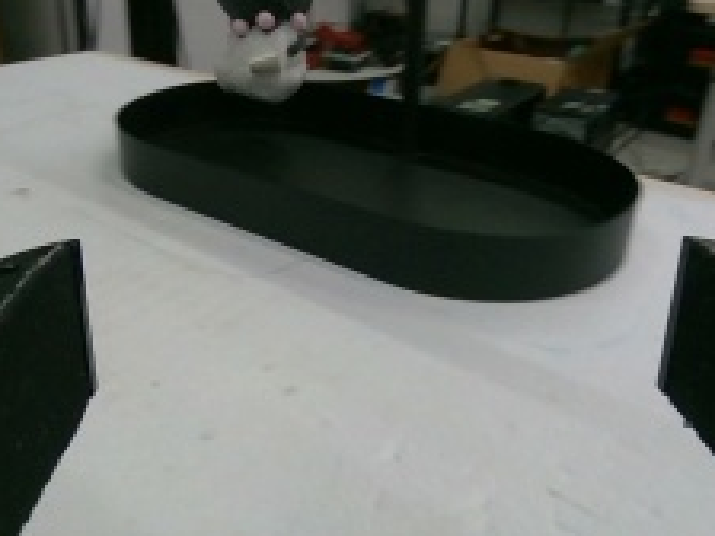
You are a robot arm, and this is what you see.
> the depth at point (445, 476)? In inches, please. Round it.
About 8 in from the camera.
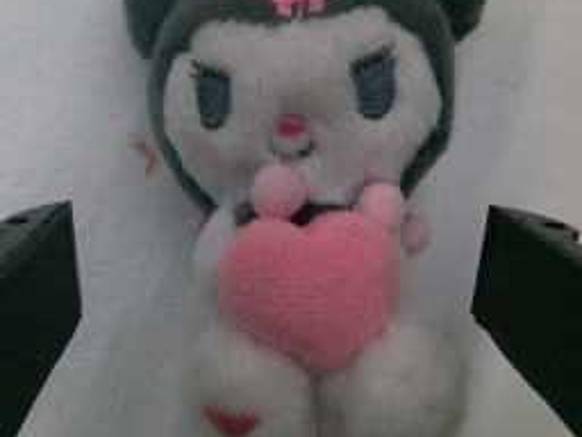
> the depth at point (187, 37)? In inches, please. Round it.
About 4 in from the camera.
